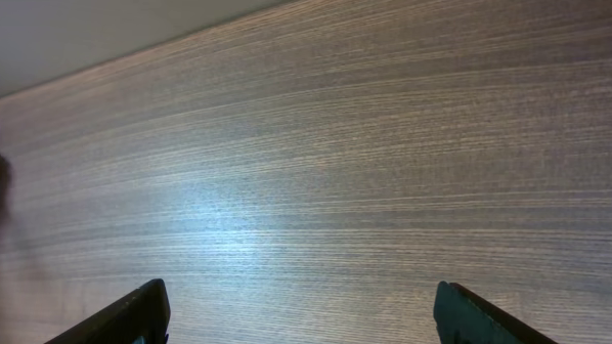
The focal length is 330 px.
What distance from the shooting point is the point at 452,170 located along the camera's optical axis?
10.21 inches

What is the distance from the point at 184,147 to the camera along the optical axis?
1.202 ft

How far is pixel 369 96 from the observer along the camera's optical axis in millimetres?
295

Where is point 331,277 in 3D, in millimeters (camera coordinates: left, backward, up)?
(-21, -281, -90)

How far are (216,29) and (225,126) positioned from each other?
0.390 feet

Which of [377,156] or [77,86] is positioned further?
[77,86]

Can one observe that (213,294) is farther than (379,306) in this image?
Yes

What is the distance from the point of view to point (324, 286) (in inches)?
11.11

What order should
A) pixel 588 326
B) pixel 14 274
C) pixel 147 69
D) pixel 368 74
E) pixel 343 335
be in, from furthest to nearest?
pixel 14 274, pixel 147 69, pixel 368 74, pixel 343 335, pixel 588 326

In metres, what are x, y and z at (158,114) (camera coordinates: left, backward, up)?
(0.174, -0.391, 0.068)

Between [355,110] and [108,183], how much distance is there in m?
0.311

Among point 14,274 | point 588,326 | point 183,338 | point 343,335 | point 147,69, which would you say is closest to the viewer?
point 588,326

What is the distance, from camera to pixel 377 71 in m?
0.297

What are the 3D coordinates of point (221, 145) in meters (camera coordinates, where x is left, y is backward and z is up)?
(0.088, -0.348, 0.027)

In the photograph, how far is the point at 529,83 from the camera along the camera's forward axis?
0.249 m

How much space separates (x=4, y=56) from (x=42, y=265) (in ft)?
0.886

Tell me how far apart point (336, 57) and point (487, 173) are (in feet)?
0.549

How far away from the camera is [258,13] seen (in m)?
0.358

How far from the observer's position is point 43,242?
43.2 cm

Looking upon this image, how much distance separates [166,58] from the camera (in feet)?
1.315

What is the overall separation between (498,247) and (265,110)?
236 mm

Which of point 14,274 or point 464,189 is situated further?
point 14,274

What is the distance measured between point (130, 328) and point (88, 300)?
39.4cm
